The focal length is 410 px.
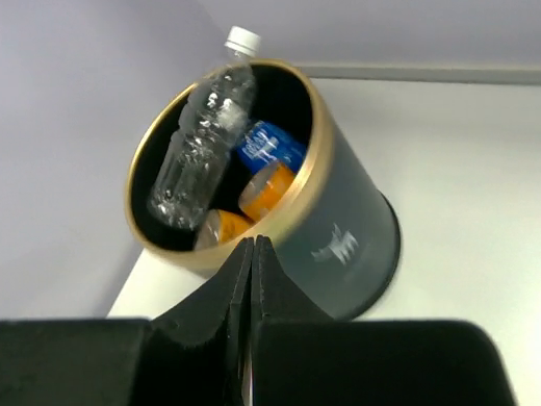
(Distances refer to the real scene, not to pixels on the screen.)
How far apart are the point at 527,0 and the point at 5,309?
2.752ft

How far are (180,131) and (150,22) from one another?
0.406 m

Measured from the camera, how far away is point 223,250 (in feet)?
1.090

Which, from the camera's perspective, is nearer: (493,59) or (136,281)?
(493,59)

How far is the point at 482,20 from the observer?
0.543 m

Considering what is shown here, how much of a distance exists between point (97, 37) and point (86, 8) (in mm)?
44

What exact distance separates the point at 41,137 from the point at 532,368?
0.696m

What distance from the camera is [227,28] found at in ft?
2.687

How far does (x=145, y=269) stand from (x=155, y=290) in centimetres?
5.6

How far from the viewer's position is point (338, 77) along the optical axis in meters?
0.742

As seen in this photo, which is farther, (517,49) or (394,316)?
(517,49)

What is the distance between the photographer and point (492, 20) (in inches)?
21.11

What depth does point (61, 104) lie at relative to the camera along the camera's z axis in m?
0.632

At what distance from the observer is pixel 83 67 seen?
2.119 ft

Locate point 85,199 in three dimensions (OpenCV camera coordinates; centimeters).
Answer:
(-31.2, -0.6, 69.2)

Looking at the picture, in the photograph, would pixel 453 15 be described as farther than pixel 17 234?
No

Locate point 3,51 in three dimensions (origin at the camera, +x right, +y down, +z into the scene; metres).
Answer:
(-0.368, -0.209, 0.557)

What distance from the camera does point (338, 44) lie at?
71.6cm

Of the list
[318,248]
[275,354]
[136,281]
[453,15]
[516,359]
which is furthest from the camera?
[136,281]

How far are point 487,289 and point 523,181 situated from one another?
0.143 meters

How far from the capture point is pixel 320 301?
460 millimetres

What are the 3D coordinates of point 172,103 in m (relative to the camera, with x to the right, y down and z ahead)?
(-0.112, -0.113, 0.464)

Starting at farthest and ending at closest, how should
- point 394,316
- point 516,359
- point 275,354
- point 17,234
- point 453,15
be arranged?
point 17,234 → point 453,15 → point 394,316 → point 516,359 → point 275,354
